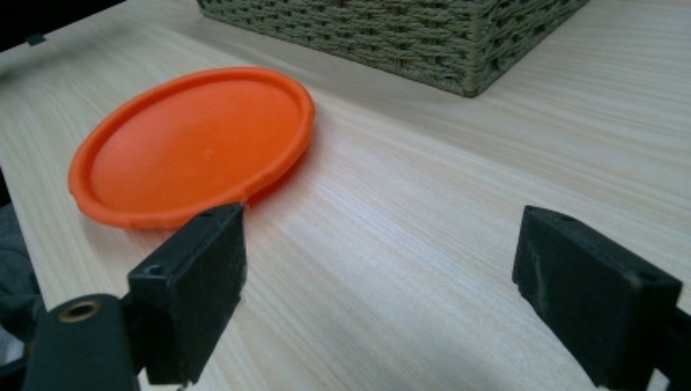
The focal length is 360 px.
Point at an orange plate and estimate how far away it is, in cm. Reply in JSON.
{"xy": [204, 139], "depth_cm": 24.0}
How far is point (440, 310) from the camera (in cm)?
13.8
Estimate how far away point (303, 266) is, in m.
0.16
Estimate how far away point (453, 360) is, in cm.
12.5
